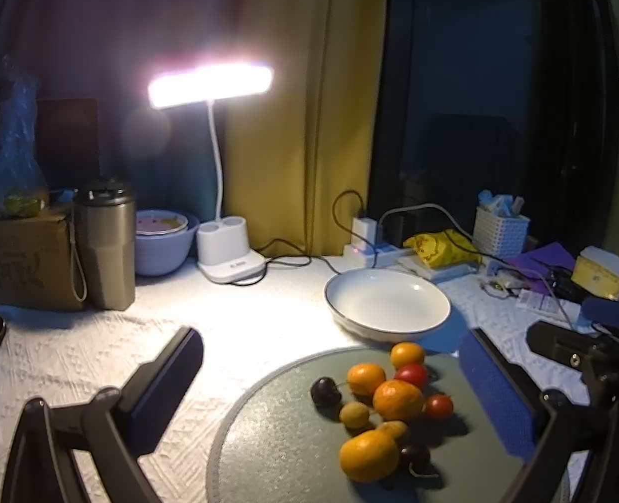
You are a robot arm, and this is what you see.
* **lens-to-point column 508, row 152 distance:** 76.1cm.
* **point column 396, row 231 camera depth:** 59.5cm.
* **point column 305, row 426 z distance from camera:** 23.7cm.
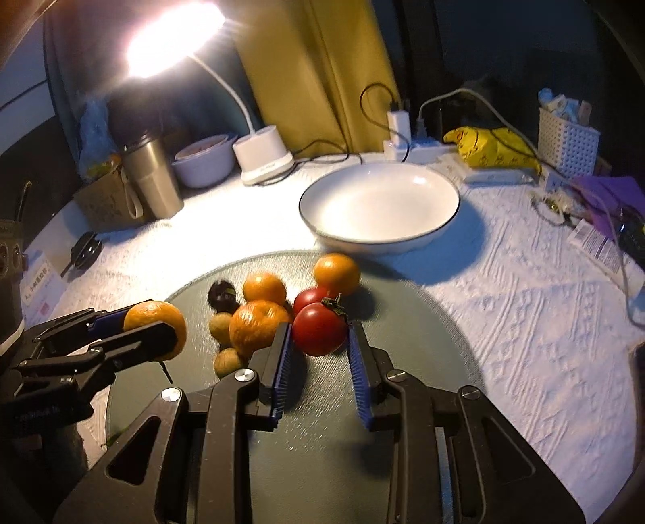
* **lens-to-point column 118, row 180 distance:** 31.9cm.
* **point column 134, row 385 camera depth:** 16.3cm.
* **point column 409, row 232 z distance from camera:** 23.6cm.
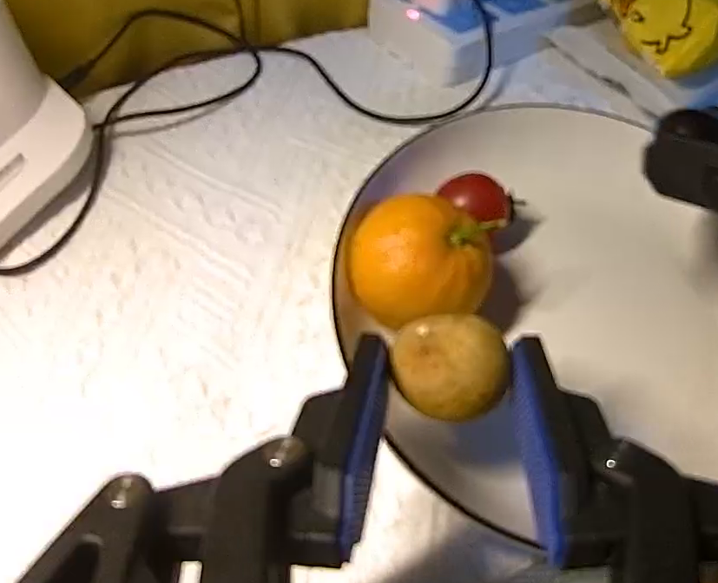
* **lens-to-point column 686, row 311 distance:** 17.7cm.
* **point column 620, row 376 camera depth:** 16.4cm.
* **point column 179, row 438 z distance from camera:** 15.9cm.
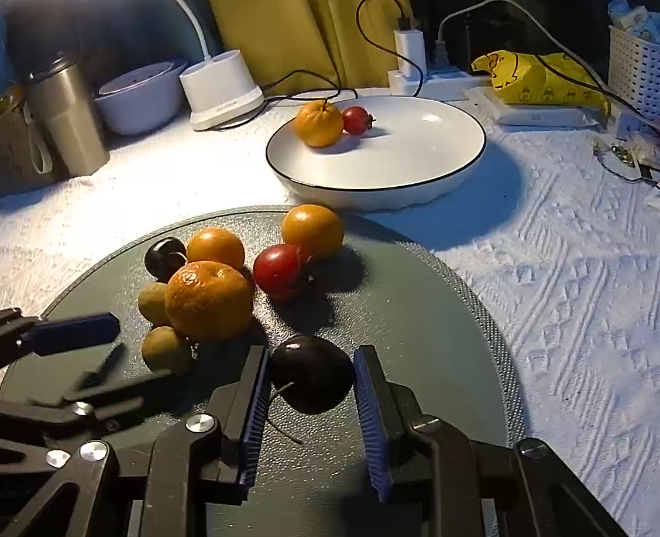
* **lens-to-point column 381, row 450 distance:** 7.3cm.
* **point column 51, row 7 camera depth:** 33.5cm.
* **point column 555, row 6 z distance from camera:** 39.0cm.
